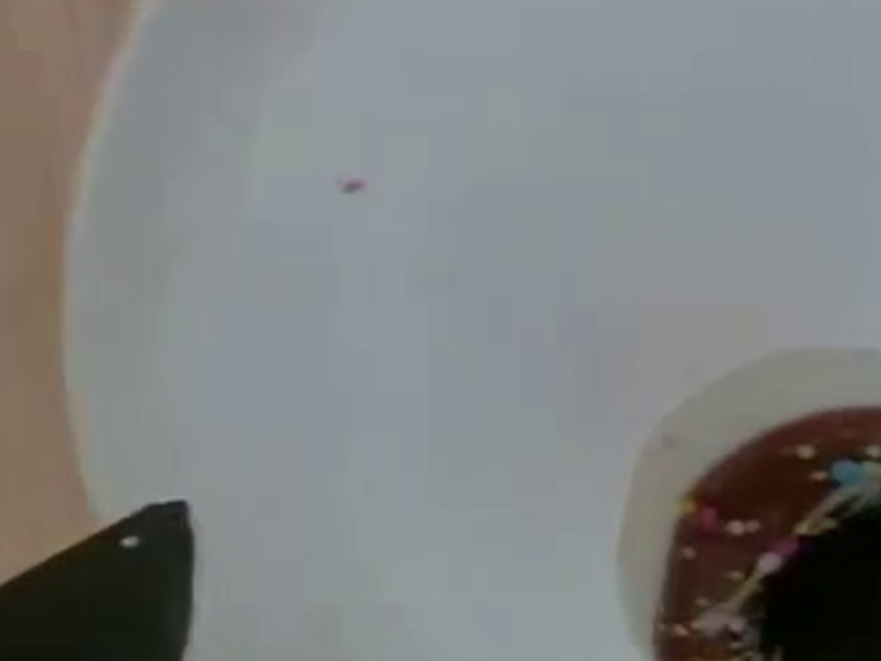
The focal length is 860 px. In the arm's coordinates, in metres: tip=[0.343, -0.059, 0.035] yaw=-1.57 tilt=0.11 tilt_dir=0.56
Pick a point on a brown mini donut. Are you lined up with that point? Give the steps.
Brown mini donut: pixel (847, 460)
Going straight down, the gripper lands at: (466, 430)
Gap right in the picture ~ 0.037 m
Gap up in the picture ~ 0.015 m, after correcting for the viewing angle (in raw pixels, the point is below the landing spot)
Picture right, in the arm's axes = (cos(yaw), sin(yaw)) = (cos(-1.57), sin(-1.57)) = (0.001, -1.000)
Picture up, in the arm's axes = (-sin(yaw), cos(yaw)) = (1.000, 0.001)
Move = gap right * picture right + gap up * picture up = 0.037 * (0.001, -1.000) + 0.015 * (1.000, 0.001) = (0.015, -0.037) m
Goal = tip + move = (0.343, -0.059) + (0.015, -0.037) = (0.358, -0.096) m
Length of the move = sqrt(0.015**2 + (-0.037)**2) = 0.040 m
Lined up (within 0.02 m)? 0.040 >= 0.02, so no
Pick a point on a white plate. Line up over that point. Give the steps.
White plate: pixel (741, 118)
Going straight down, the gripper lands at: (466, 430)
Gap right in the picture ~ 0.039 m
Gap up in the picture ~ 0.049 m
Picture right, in the arm's axes = (cos(yaw), sin(yaw)) = (cos(-1.57), sin(-1.57)) = (0.001, -1.000)
Picture up, in the arm's axes = (-sin(yaw), cos(yaw)) = (1.000, 0.001)
Move = gap right * picture right + gap up * picture up = 0.039 * (0.001, -1.000) + 0.049 * (1.000, 0.001) = (0.049, -0.039) m
Goal = tip + move = (0.343, -0.059) + (0.049, -0.039) = (0.392, -0.098) m
Length of the move = sqrt(0.049**2 + (-0.039)**2) = 0.063 m
Lined up to begin with (within 0.02 m)? 0.063 >= 0.02, so no
